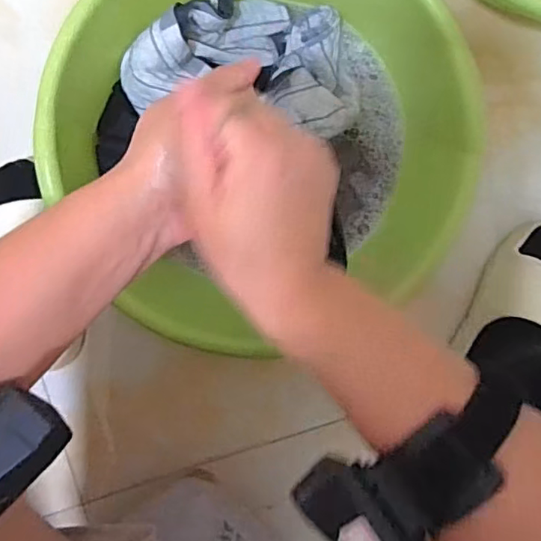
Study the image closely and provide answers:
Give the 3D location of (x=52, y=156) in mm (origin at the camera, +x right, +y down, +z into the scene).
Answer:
(-230, -123, 580)

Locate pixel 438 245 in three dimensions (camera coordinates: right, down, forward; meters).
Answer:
(0.168, -0.030, 0.580)

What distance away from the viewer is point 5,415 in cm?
25.3

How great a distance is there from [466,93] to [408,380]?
14.55 inches

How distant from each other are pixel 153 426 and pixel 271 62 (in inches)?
19.76

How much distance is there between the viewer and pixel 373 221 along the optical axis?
71.5 cm

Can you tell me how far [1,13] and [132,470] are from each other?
618 mm

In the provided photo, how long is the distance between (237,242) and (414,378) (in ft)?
0.337

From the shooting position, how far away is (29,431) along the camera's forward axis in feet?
0.823

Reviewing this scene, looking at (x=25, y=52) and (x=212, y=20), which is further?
(x=25, y=52)

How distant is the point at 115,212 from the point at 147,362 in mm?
540

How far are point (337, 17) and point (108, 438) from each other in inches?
24.25

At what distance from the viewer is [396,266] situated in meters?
0.599

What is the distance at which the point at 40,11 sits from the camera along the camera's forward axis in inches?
27.24

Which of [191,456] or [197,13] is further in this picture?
[191,456]

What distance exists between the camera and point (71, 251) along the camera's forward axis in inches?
10.84

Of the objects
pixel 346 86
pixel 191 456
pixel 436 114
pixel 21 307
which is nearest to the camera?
pixel 21 307

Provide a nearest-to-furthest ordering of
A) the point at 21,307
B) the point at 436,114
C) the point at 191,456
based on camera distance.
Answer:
the point at 21,307, the point at 436,114, the point at 191,456

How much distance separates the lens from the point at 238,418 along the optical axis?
791 mm

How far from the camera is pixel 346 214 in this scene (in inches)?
28.05

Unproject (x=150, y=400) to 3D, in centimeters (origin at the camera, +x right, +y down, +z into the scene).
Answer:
(-16.1, 16.5, 79.5)

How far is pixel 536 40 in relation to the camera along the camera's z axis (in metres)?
0.699
